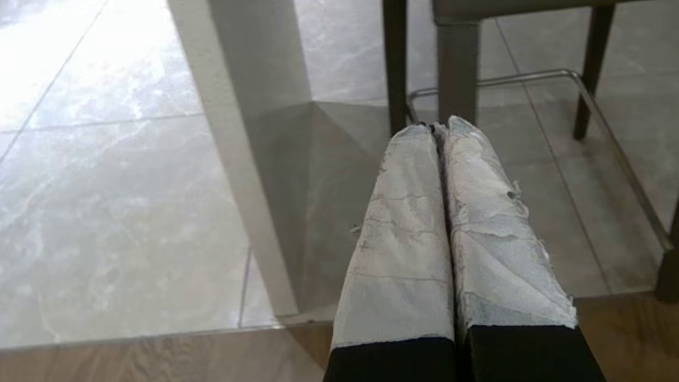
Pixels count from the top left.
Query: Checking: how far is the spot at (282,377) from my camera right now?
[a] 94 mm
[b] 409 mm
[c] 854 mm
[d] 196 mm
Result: c
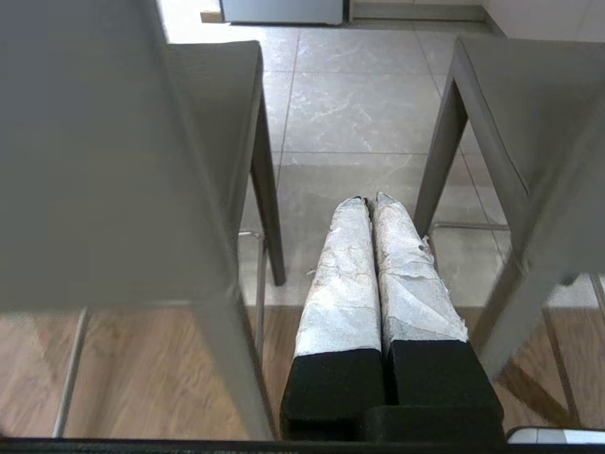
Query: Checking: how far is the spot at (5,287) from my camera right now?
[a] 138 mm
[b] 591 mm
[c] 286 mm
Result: c
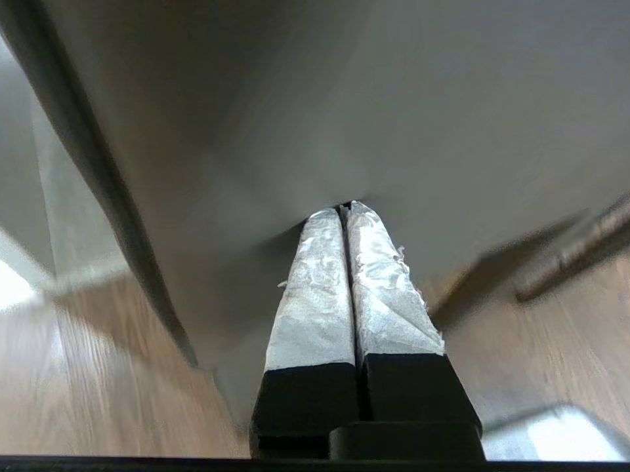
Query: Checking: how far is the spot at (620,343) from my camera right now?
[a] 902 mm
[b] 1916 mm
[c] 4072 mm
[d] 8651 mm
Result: a
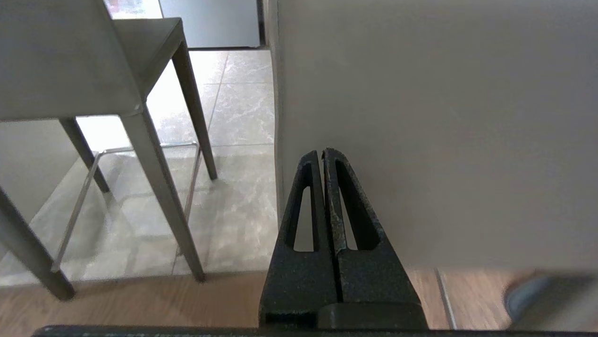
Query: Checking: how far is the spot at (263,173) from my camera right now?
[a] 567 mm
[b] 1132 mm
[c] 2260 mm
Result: b
